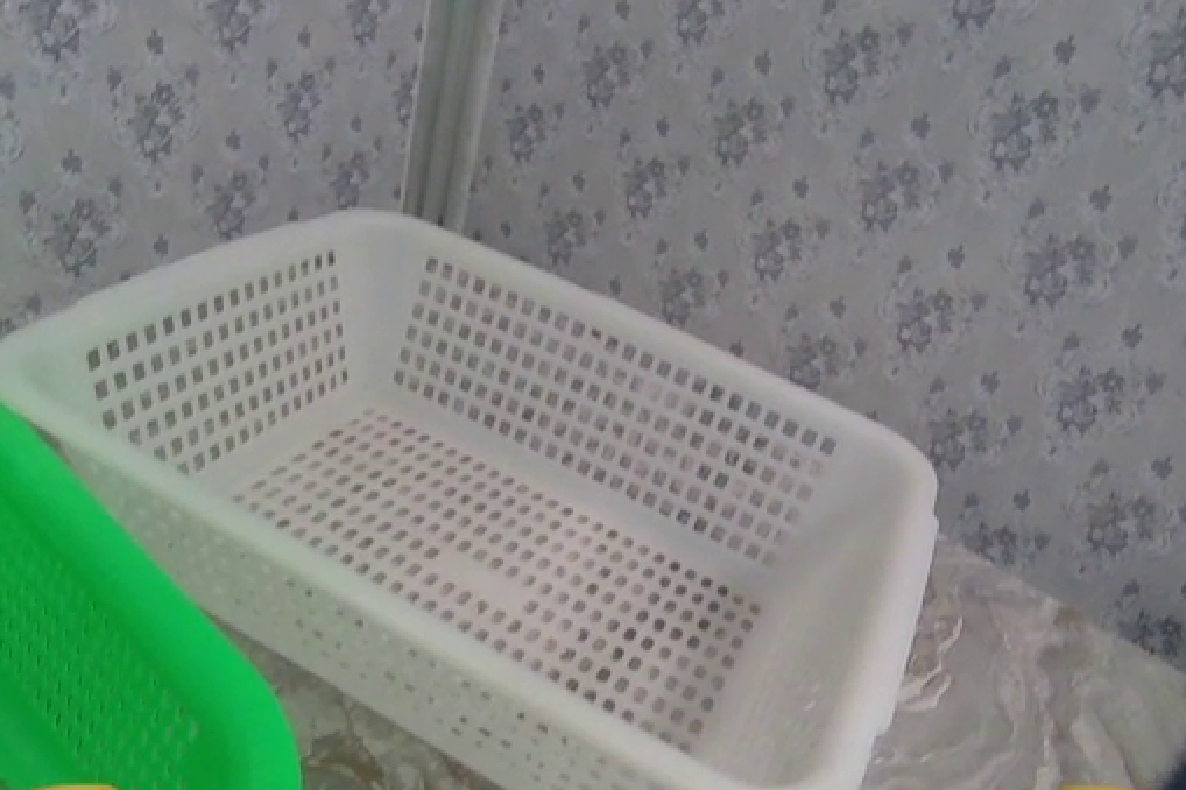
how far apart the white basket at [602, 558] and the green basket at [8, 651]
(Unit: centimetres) About 27.1 cm.
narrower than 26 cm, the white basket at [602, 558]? No.
